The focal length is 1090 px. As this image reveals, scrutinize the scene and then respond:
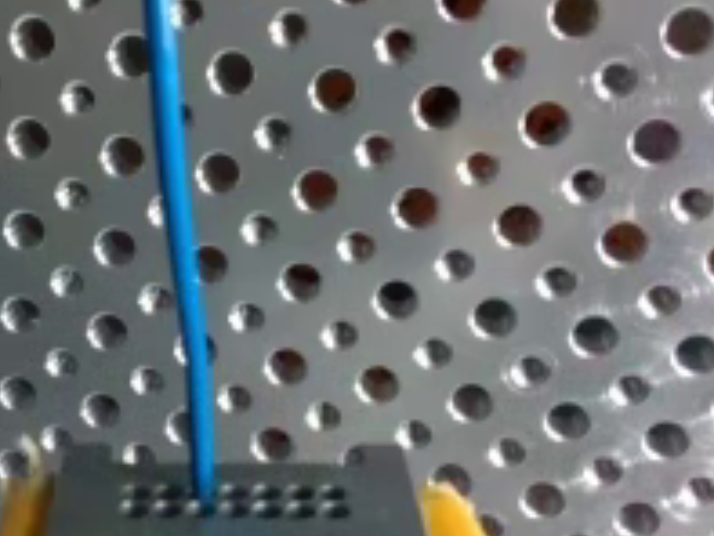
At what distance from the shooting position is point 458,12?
21.3 cm

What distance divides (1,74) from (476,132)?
9.4cm

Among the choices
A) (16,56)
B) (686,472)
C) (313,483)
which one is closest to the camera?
(313,483)

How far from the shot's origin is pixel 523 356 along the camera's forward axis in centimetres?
23.1

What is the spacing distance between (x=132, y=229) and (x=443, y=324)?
2.67 inches

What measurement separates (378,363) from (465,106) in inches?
2.23

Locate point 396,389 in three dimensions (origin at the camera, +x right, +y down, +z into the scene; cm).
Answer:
(0.9, 2.6, 23.7)

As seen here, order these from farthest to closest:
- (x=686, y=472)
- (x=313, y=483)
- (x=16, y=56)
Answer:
(x=686, y=472) > (x=16, y=56) > (x=313, y=483)

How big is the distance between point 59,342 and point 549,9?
121 millimetres

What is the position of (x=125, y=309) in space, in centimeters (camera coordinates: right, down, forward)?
(-5.0, 0.9, 23.3)

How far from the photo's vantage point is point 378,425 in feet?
0.79

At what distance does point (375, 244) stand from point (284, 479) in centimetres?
11.3

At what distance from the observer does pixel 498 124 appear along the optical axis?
215 mm

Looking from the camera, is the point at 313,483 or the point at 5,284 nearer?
the point at 313,483

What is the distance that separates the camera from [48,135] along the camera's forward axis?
22.1 cm

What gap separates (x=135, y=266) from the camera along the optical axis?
9.02 inches

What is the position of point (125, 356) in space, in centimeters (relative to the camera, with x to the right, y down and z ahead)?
(-5.1, 1.9, 23.7)

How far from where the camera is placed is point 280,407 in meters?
0.24

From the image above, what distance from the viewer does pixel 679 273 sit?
223mm

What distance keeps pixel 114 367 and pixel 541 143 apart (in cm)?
10.2

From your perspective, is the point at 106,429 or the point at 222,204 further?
the point at 106,429

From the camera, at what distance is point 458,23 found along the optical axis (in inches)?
8.23
